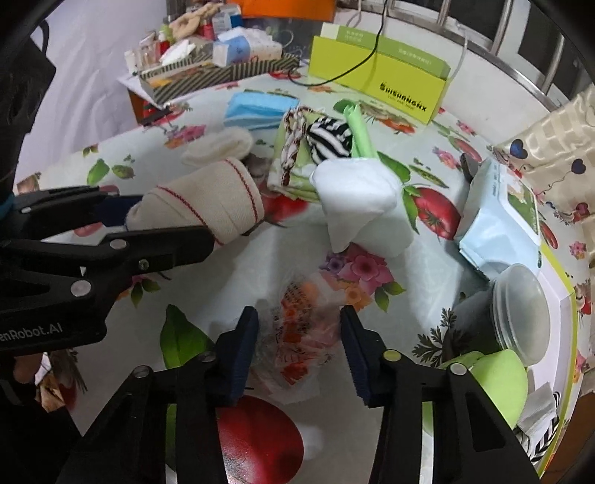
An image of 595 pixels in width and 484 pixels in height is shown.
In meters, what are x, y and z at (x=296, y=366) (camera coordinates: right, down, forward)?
(0.000, 0.055, 0.103)

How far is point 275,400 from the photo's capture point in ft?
0.356

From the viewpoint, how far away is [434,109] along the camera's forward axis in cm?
29.2

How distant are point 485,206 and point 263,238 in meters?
0.175

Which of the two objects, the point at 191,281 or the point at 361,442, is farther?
the point at 191,281

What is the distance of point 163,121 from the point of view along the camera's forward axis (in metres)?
0.244

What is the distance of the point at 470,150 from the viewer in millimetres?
304

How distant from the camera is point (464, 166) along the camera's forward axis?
24.9cm

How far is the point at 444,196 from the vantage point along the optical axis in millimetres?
211

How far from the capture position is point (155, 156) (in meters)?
0.204

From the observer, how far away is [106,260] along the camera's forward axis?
58 millimetres

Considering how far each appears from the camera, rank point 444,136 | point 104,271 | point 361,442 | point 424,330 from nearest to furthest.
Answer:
point 104,271, point 361,442, point 424,330, point 444,136

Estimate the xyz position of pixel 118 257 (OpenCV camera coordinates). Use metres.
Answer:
(-0.063, 0.001, 0.063)

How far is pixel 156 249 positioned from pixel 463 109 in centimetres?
62.1

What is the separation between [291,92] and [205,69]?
0.861 ft

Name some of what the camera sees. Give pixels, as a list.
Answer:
- clear-lidded jar (521, 313)
- yellow-edged box (558, 283)

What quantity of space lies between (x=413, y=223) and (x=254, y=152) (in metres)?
0.165

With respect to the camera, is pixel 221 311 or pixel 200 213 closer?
pixel 200 213
